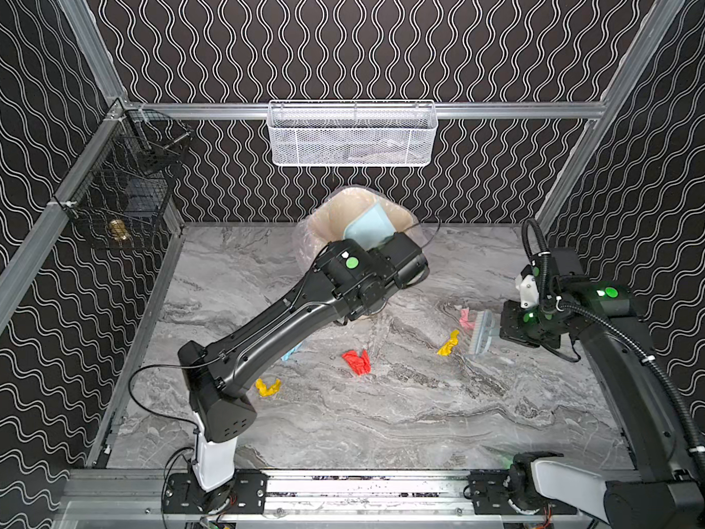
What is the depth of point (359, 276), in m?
0.46
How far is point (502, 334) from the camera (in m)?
0.67
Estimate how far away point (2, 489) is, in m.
0.62
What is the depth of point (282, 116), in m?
0.94
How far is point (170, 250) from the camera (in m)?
1.23
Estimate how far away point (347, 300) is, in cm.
47.1
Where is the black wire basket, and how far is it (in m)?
(121, 192), 0.941 m
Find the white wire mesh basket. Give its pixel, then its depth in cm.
(342, 134), 104.4 cm
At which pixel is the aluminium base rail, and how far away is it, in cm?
(89, 494), 77.1 cm
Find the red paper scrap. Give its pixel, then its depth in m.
(360, 363), 0.911 m
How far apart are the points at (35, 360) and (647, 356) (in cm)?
95.0
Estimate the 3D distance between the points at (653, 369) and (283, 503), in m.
0.66
